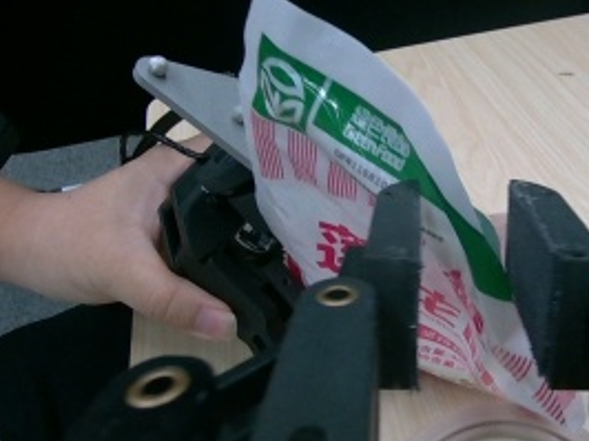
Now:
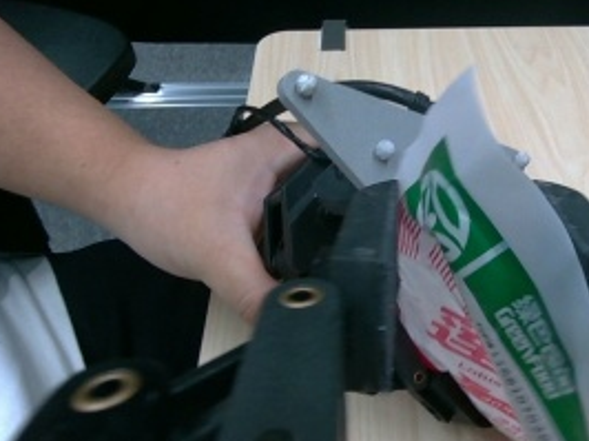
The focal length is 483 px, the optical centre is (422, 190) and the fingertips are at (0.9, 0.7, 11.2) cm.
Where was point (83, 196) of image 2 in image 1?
out of view
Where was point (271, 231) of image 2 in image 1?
[169, 233]
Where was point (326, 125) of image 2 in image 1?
[184, 98]
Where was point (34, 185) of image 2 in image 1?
out of view
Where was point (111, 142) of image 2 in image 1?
out of view
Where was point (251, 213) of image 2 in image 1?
[149, 225]
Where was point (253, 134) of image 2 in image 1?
[142, 157]
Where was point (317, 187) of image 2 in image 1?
[201, 177]
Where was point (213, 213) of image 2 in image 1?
[111, 230]
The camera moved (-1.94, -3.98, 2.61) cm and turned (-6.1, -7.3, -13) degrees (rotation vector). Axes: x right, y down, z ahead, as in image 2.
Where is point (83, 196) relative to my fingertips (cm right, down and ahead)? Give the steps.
In image 1: out of view, so can't triangulate
Depth by eye ≈ 20.6 cm
Right of the camera = (x - centre x) * depth / focal length = (83 - 422) * 20.6 / 483 = -14.5 cm
Down from the camera = (y - centre y) * depth / focal length = (196 - 190) * 20.6 / 483 = 0.3 cm
From the fingertips = (right, down, depth) - fingertips = (-14.5, 0.3, 20.6) - (0.9, 0.7, 11.2) = (-15.4, -0.4, 9.4) cm
Between the fingers? no
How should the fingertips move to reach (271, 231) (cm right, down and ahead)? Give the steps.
In image 1: (169, 233)
Lens distortion: small
Without the rotation = (169, 233) rotated by (6.1, 7.3, 13) degrees = (245, 133)
Parallax in y = 133 - 231 = -98 px
Pixels from centre = 133 - 190 = -57 px
Depth = (focal length * move down - pixels from centre * move ahead) / parallax = (483 * (-3.98) - (-57) * 2.61) / (-98) = (-1922.34 - (-148.77)) / (-98) = -1773.57 / (-98) = 18.1 cm
Right of the camera = (x - centre x) * depth / focal length = (271 - 422) * 18.1 / 483 = -5.7 cm
Down from the camera = (y - centre y) * depth / focal length = (231 - 190) * 18.1 / 483 = 1.5 cm
From the fingertips = (right, down, depth) - fingertips = (-5.7, 1.5, 18.1) - (0.9, 0.7, 11.2) = (-6.6, 0.8, 6.9) cm
Between the fingers? no
